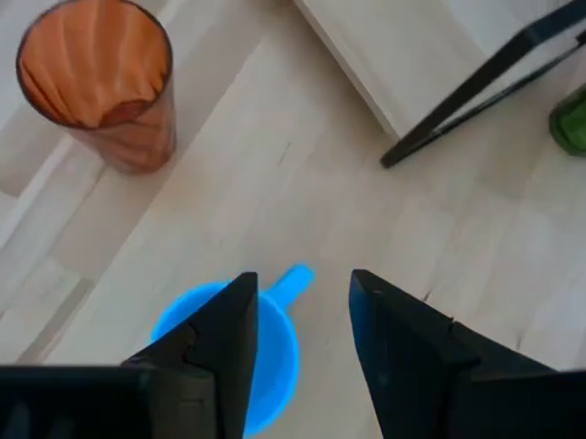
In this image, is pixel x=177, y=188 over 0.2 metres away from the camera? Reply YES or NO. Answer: YES.
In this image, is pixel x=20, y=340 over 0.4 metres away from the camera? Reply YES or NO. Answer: NO.
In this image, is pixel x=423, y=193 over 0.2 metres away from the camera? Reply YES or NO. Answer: YES.
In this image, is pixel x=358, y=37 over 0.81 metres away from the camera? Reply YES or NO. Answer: NO.
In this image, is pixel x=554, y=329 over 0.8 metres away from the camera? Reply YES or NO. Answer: NO.
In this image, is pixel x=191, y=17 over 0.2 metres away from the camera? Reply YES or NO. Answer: YES.
